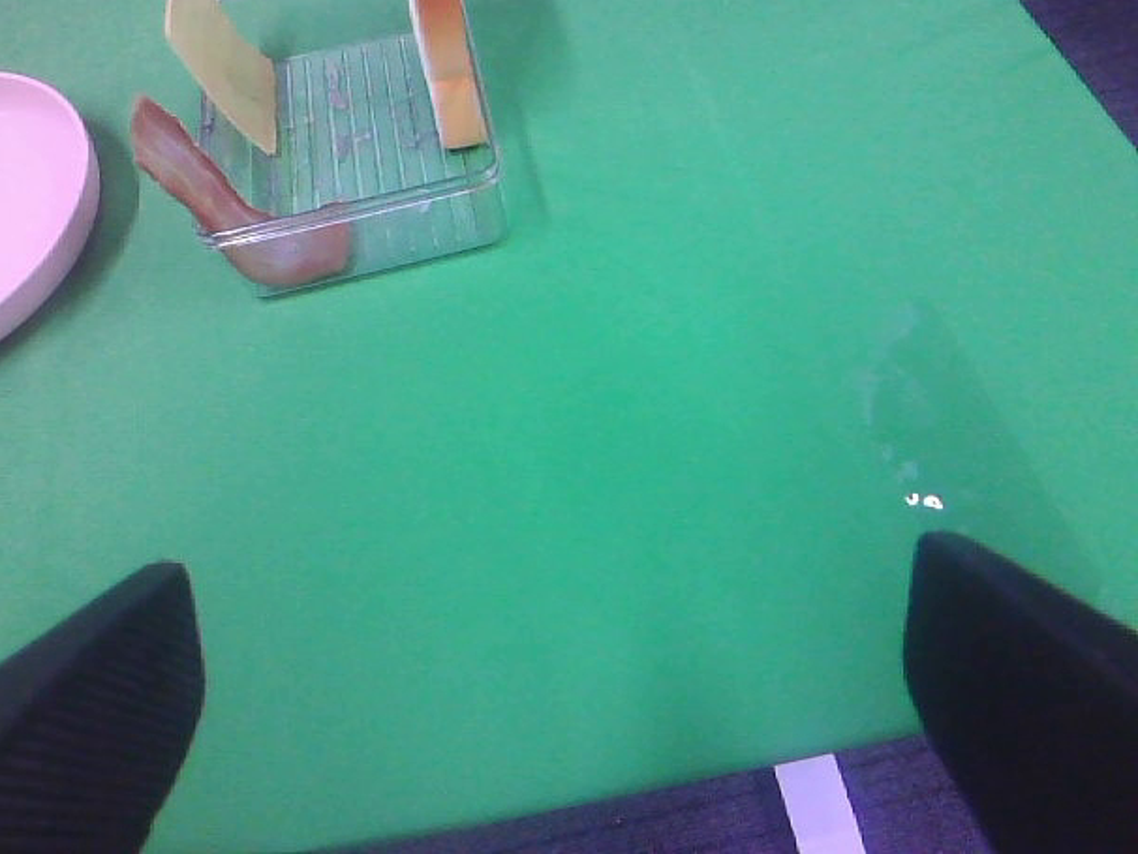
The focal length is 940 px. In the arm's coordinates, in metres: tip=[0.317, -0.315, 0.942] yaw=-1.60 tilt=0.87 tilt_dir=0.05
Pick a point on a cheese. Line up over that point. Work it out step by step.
Cheese: at (455, 111)
Going straight down, the gripper lands at: (577, 780)
Gap right in the picture ≈ -0.050 m
Gap up in the picture ≈ 0.289 m
Picture right, in the arm's axes = (cos(yaw), sin(yaw)) = (cos(-1.60), sin(-1.60)) = (-0.029, -1.000)
Picture up, in the arm's axes = (-sin(yaw), cos(yaw)) = (1.000, -0.029)
Move = gap right * picture right + gap up * picture up = -0.050 * (-0.029, -1.000) + 0.289 * (1.000, -0.029) = (0.290, 0.042) m
Target = tip + move = (0.317, -0.315) + (0.290, 0.042) = (0.607, -0.273) m
Distance to move = sqrt(0.290^2 + 0.042^2) = 0.293 m
Lined up before moving (within 0.02 m)? 0.293 >= 0.02, so no
